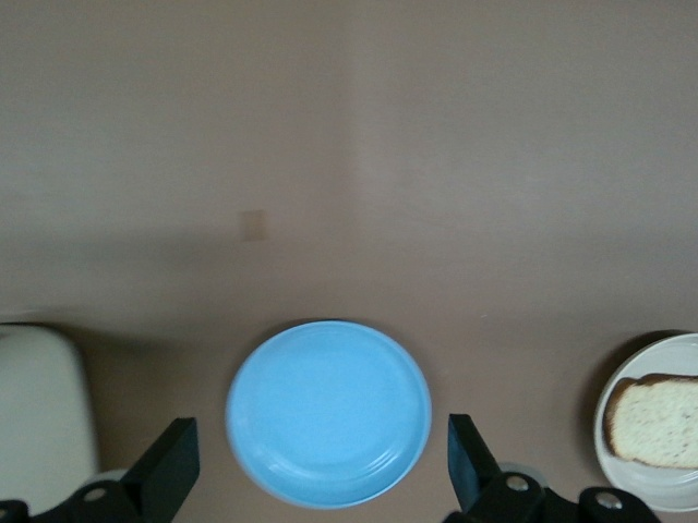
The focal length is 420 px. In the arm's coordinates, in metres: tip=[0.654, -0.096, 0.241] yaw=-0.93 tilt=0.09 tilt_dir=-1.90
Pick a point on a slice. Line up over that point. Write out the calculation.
Slice: pixel (650, 416)
Where the gripper would land: (329, 287)
Error right in the picture ≈ 0.333 m
Error up in the picture ≈ -0.145 m
Picture right, in the arm's axes = (cos(yaw), sin(yaw)) = (cos(-0.93), sin(-0.93)) = (0.598, -0.802)
Picture up, in the arm's axes = (-sin(yaw), cos(yaw)) = (0.802, 0.598)
Move = error right · picture right + error up · picture up = 0.333 · (0.598, -0.802) + (-0.145) · (0.802, 0.598) = (0.083, -0.354) m
Target = tip + move = (0.654, -0.096) + (0.083, -0.354) = (0.737, -0.450) m
Distance to move = √(0.083² + (-0.354)²) = 0.364 m
Already lined up (within 0.02 m)? 0.364 ≥ 0.02, so no
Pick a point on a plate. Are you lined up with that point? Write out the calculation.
Plate: pixel (328, 409)
Where the gripper would land: (329, 287)
Error right in the picture ≈ -0.004 m
Error up in the picture ≈ -0.126 m
Picture right, in the arm's axes = (cos(yaw), sin(yaw)) = (cos(-0.93), sin(-0.93)) = (0.598, -0.802)
Picture up, in the arm's axes = (-sin(yaw), cos(yaw)) = (0.802, 0.598)
Move = error right · picture right + error up · picture up = -0.004 · (0.598, -0.802) + (-0.126) · (0.802, 0.598) = (-0.103, -0.072) m
Target = tip + move = (0.654, -0.096) + (-0.103, -0.072) = (0.551, -0.168) m
Distance to move = √((-0.103)² + (-0.072)²) = 0.126 m
Lined up (within 0.02 m)? 0.126 ≥ 0.02, so no
